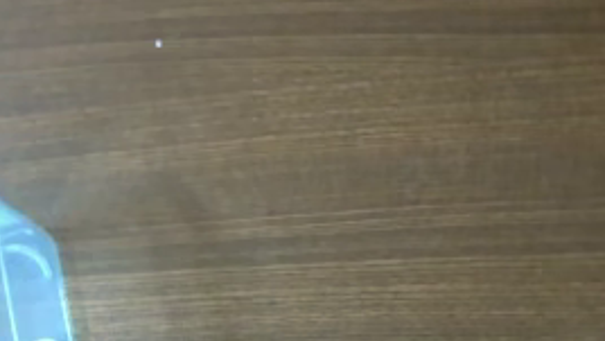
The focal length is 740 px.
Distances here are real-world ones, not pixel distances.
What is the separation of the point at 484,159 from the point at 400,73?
0.065 metres

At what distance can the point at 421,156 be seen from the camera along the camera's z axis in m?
0.374

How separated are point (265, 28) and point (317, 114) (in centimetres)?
6.0

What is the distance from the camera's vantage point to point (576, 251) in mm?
343

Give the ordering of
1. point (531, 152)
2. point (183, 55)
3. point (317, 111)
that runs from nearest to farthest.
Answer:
point (531, 152), point (317, 111), point (183, 55)

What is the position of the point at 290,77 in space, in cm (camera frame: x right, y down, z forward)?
(-0.5, -4.9, 40.3)

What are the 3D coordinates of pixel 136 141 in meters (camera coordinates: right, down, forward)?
(-0.086, -0.014, 0.403)

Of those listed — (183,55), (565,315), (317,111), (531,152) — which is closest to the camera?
(565,315)

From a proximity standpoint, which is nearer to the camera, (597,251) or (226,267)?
(597,251)

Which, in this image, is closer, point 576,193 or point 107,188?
point 576,193

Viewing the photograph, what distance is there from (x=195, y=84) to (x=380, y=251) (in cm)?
13.7

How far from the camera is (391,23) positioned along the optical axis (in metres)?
0.406

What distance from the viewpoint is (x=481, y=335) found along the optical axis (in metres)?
0.336

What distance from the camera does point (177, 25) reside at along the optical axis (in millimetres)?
426

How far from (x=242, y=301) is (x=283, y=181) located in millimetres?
65

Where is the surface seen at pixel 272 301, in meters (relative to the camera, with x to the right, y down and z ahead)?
(-0.014, 0.064, 0.359)

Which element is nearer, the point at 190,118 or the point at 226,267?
the point at 226,267

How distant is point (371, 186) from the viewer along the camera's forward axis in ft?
1.223

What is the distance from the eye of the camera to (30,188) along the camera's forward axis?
1.321 ft

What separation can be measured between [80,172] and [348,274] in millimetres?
153

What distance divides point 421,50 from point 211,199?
13.6 cm

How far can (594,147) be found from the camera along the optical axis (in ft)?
1.184

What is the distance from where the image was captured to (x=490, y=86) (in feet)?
1.255
